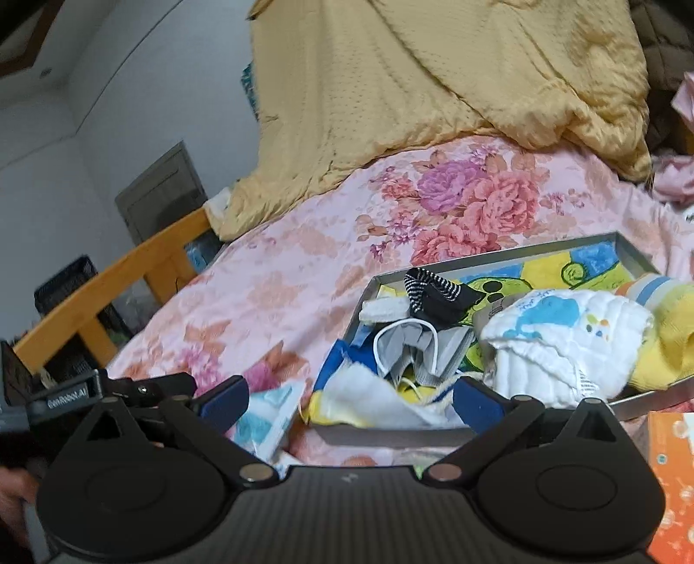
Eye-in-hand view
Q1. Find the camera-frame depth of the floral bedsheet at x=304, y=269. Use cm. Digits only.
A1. 50.9

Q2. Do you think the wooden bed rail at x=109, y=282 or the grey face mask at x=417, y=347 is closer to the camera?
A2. grey face mask

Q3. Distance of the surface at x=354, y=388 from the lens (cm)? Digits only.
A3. 23.7

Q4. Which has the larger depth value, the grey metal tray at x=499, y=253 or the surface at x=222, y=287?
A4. surface at x=222, y=287

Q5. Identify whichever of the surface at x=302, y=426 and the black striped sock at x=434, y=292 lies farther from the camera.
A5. black striped sock at x=434, y=292

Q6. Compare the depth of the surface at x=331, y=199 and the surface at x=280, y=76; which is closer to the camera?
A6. surface at x=331, y=199

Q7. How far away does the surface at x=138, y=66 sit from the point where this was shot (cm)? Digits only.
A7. 110.9

